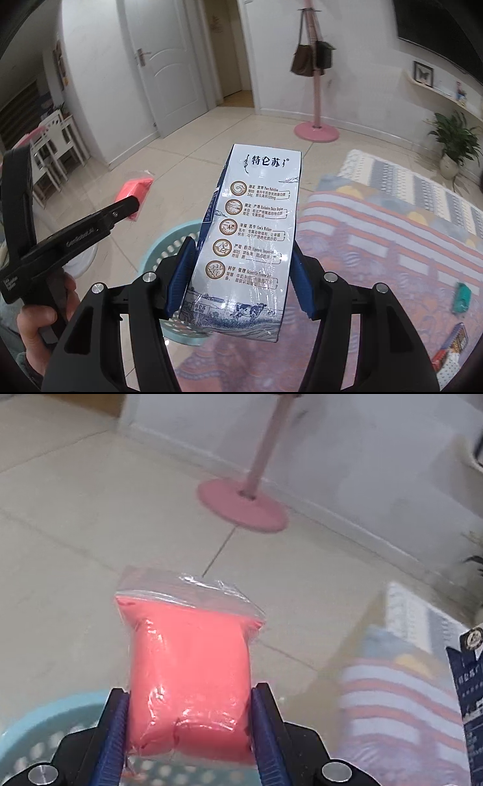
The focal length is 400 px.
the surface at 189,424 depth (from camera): 6 feet
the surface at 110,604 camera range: 3 feet
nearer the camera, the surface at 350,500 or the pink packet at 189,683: the pink packet at 189,683
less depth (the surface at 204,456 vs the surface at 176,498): the surface at 176,498
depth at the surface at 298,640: 3 feet
